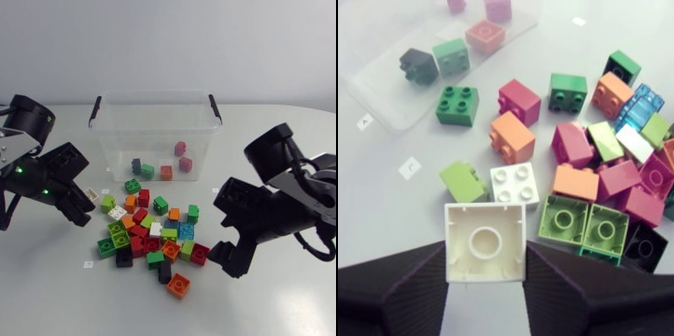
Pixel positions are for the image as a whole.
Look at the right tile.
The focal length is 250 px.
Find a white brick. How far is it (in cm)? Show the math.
Position in the image: (486, 237)
Edges: (484, 203), (486, 281)
Size in pixels = sqrt((486 - 484)**2 + (281 - 203)**2) = 78 px
Real size ~ 3.3 cm
Depth = focal length * real size / size in pixels = 250 * 3.3 / 78 = 10.6 cm
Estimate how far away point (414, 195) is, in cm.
20.7
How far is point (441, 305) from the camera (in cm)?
8.6
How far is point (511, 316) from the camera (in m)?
0.166
